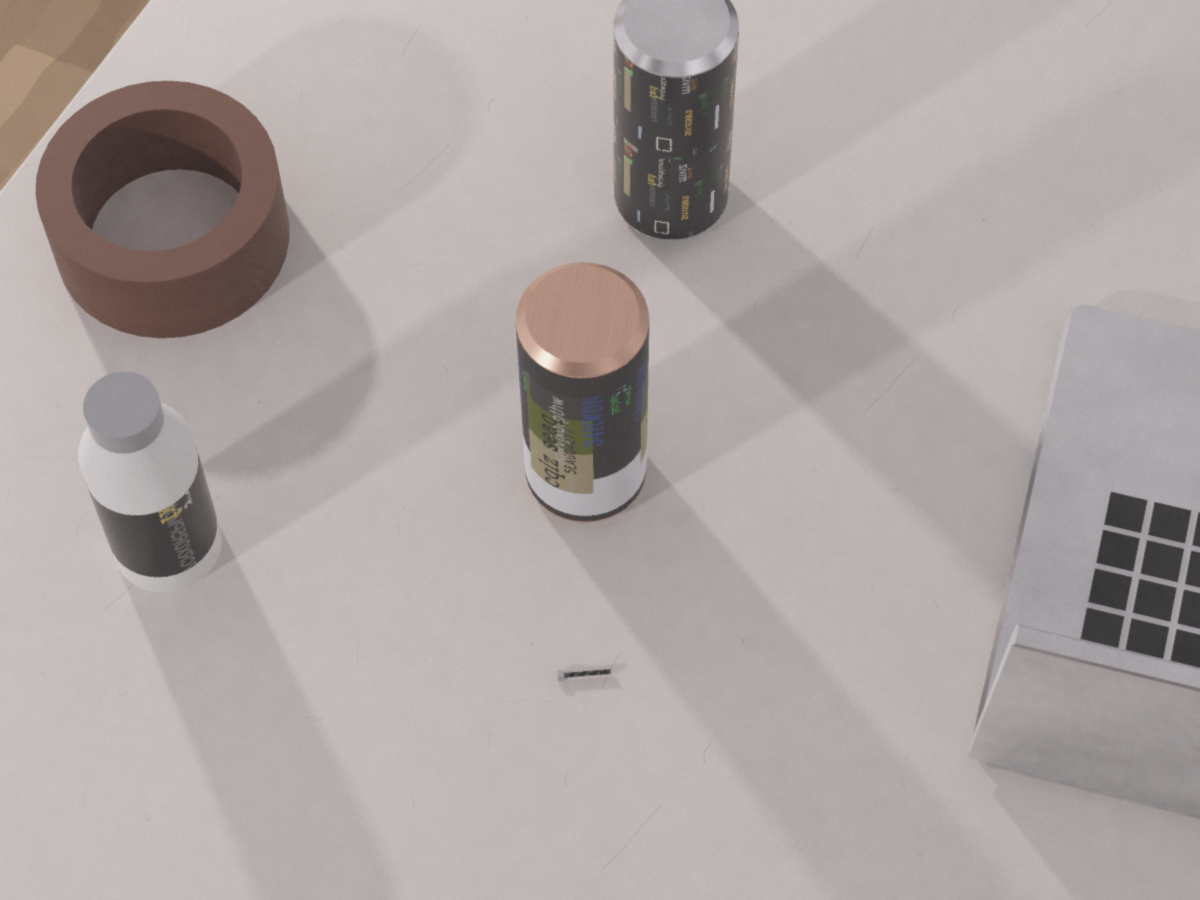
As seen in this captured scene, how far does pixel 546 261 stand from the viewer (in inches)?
48.10

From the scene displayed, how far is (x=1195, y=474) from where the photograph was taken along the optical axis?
115.4 centimetres

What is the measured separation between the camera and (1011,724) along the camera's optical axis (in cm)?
101.7

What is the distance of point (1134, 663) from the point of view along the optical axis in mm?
896

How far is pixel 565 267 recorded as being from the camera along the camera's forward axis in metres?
1.06

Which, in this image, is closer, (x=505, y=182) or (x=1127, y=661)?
(x=1127, y=661)

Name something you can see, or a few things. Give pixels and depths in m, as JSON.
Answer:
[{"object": "can", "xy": [673, 113], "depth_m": 1.134}]

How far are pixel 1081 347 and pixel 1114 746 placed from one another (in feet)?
0.78

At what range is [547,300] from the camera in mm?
1055

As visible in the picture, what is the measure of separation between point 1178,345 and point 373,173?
377 mm

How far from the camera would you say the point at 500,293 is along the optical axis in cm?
121.4

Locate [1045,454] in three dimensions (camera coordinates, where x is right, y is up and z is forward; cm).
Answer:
(19.4, -0.2, 115.9)

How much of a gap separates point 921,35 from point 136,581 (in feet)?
1.50

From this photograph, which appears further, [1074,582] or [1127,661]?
[1074,582]

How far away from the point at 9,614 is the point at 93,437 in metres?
0.13

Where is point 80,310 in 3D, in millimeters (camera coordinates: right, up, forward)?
(-236, 63, 1211)

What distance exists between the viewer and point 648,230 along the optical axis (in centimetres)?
121.8

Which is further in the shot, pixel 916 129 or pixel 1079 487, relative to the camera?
pixel 916 129
